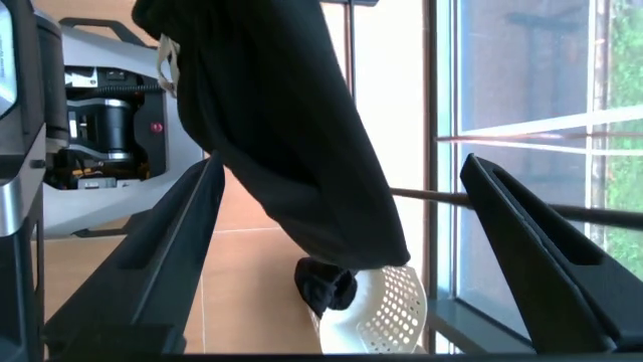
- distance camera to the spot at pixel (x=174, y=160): 35.9 in
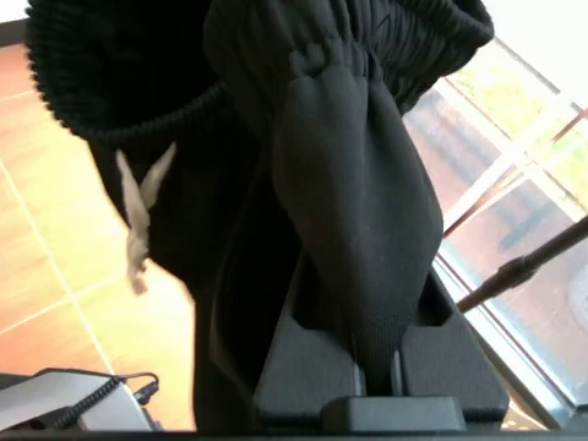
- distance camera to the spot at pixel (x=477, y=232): 45.7 in
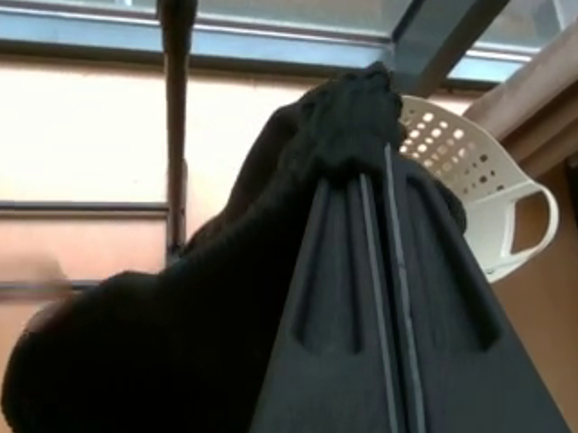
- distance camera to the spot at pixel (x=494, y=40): 55.8 in
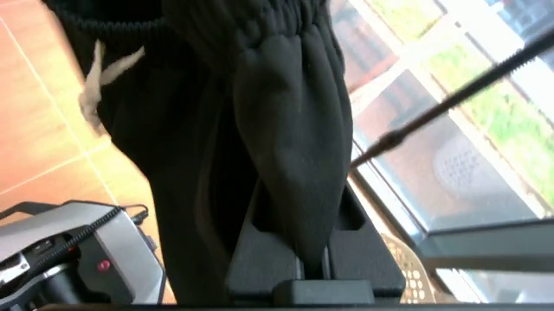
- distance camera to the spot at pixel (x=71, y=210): 31.7 in
